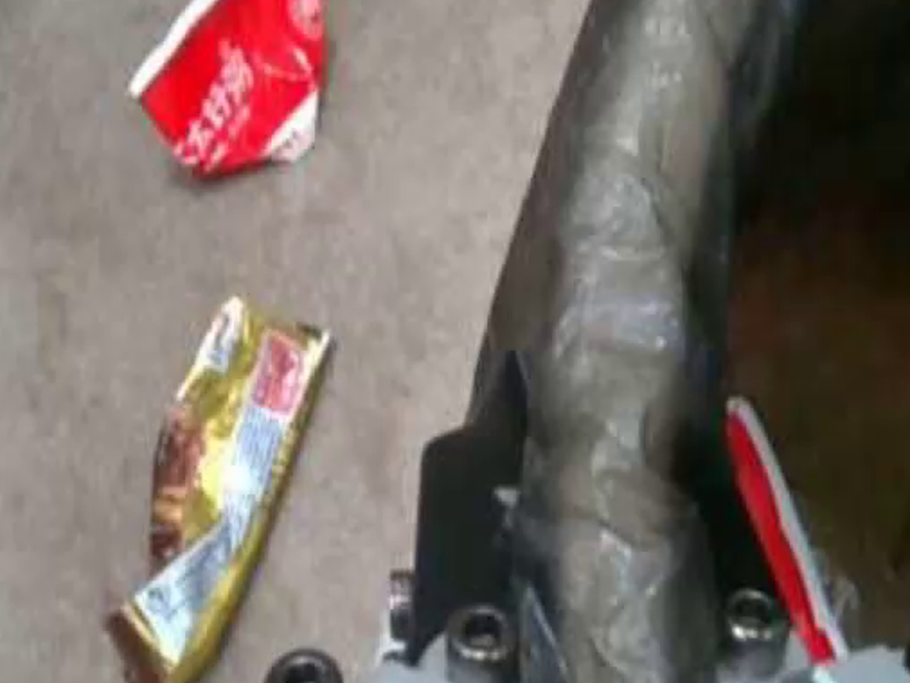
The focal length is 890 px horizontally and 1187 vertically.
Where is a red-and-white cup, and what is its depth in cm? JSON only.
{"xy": [238, 63], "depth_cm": 61.1}
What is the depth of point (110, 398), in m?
0.530
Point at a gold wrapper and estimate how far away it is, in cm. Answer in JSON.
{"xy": [220, 493], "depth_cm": 48.0}
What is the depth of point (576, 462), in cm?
11.0
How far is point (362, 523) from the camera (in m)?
0.486
